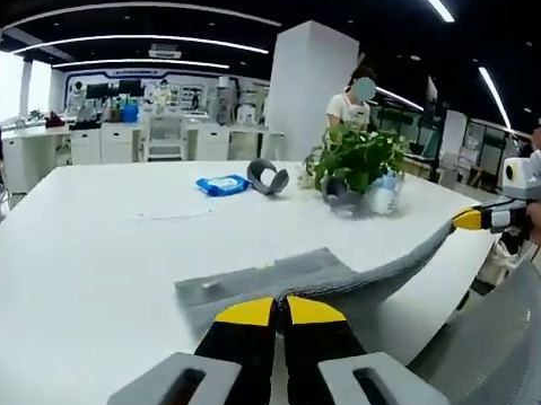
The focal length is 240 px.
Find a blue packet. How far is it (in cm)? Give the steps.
Position in the image: (227, 185)
Edge pixels: (200, 188), (249, 183)
Apparent size = √((249 - 200)² + (188 - 183)²) = 49 px
Physical size ≈ 17.8 cm
Distance from the camera = focal length × physical size / apparent size = 240 × 17.8 / 49 = 87.2 cm
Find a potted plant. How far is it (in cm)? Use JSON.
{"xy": [350, 159], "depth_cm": 81.8}
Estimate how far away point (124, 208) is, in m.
0.564
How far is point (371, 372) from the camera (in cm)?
4.9
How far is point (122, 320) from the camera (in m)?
0.246
